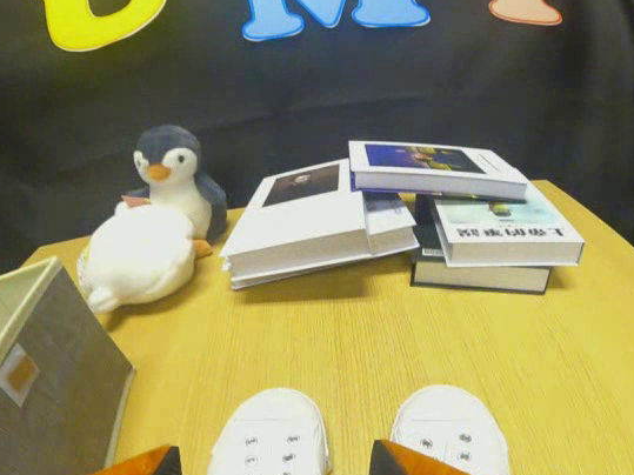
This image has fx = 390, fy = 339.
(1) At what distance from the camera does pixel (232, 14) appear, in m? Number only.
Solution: 0.627
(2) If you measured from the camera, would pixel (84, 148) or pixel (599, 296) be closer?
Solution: pixel (599, 296)
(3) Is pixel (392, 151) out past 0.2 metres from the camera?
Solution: yes
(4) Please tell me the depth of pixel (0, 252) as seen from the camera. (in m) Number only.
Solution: 0.837
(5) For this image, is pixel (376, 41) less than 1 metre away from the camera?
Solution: yes
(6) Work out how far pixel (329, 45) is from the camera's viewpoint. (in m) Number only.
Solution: 0.665
